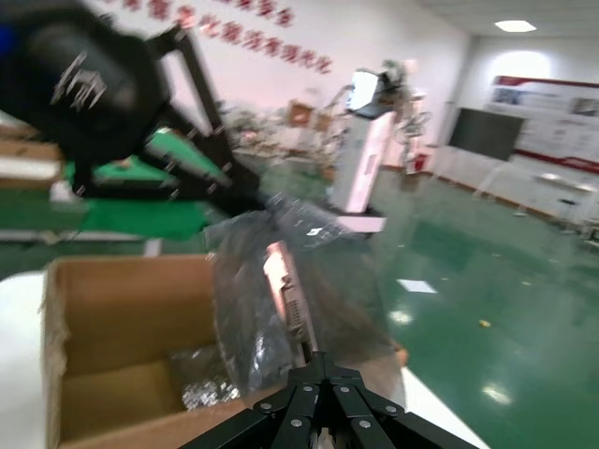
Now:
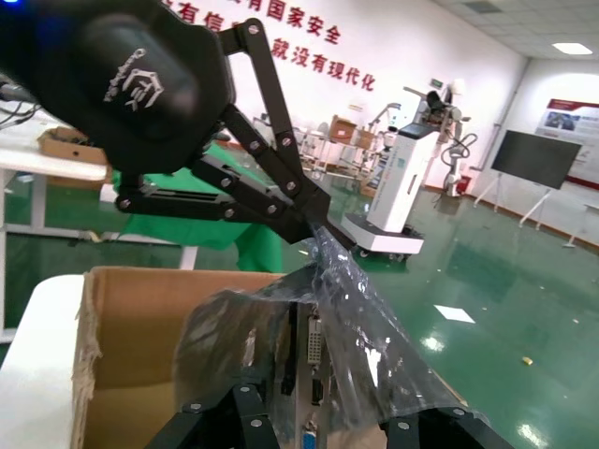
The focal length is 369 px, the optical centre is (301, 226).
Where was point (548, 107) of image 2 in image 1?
[496, 83]
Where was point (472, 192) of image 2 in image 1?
[429, 169]
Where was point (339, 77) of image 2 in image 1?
[292, 60]
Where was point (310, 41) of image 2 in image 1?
[260, 25]
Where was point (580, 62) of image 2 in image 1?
[525, 39]
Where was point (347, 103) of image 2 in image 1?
[303, 87]
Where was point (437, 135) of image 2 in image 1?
[391, 115]
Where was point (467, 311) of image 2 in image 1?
[429, 282]
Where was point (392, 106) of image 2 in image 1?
[348, 88]
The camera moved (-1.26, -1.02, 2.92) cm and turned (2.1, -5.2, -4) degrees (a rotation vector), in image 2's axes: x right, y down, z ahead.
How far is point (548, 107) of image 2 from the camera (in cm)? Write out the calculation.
Same point in image 1: (496, 83)
Lens distortion: small
Corrected for the turn = (496, 83) rotated by (-2.1, 5.2, 4) degrees = (548, 107)
Parallax in x = 548 - 548 = 0 px, too small to triangulate
Depth by eye ≈ 634.7 cm
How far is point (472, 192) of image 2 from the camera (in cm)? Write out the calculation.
Same point in image 1: (429, 169)
Lens distortion: small
Corrected for the turn = (429, 169) rotated by (-2.1, 5.2, 4) degrees = (470, 191)
Parallax in x = 470 - 472 = -2 px, too small to triangulate
Depth by eye ≈ 725.5 cm
